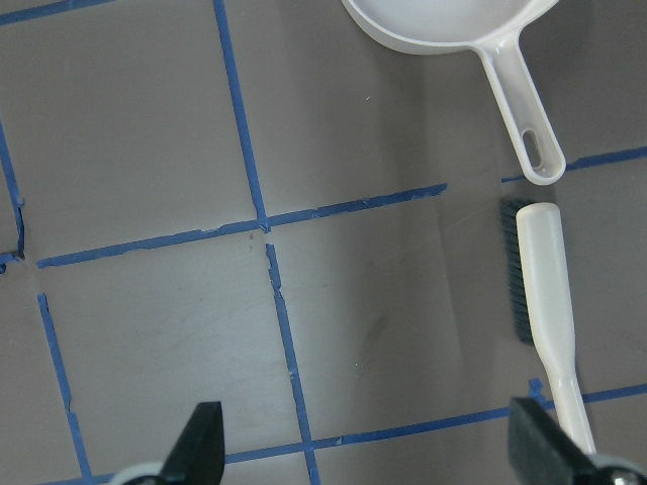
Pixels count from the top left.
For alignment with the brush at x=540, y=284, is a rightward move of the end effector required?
Yes

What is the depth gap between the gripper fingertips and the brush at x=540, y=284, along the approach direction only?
0.252 m

